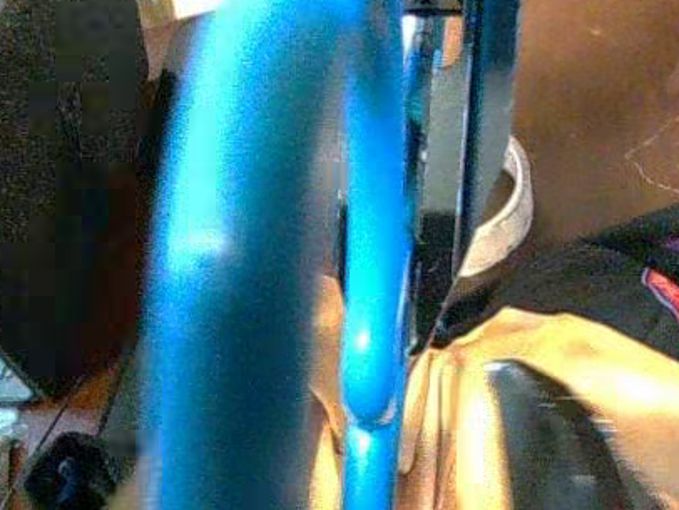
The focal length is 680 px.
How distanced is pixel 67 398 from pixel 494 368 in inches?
13.88

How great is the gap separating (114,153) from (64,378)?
0.155m

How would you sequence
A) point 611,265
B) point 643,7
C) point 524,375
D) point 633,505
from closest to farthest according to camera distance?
point 633,505 < point 524,375 < point 611,265 < point 643,7

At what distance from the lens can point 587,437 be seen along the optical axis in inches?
3.31

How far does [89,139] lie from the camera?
1.373 feet

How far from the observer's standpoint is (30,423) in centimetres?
39.6

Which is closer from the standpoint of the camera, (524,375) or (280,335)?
(280,335)

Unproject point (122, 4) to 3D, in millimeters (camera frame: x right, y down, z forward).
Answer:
(-144, -167, 461)

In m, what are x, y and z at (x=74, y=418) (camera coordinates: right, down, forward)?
(-0.157, 0.097, 0.396)

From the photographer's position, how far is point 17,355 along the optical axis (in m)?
0.346

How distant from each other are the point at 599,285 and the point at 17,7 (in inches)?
11.76

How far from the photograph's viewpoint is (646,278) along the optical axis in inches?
11.38

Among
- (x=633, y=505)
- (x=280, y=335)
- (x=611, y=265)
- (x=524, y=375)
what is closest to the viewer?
(x=280, y=335)

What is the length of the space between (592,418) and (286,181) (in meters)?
0.064

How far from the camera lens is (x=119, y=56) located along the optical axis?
46.3cm

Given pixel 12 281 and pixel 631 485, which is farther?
pixel 12 281

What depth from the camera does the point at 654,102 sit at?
0.384 meters

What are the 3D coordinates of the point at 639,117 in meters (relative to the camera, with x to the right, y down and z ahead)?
(0.166, -0.075, 0.383)

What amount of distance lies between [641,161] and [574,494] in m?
0.330

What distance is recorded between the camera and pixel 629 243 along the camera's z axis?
31.1 cm

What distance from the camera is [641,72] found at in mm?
398

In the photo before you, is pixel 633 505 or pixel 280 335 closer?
pixel 280 335

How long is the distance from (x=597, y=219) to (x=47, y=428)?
33.1 centimetres
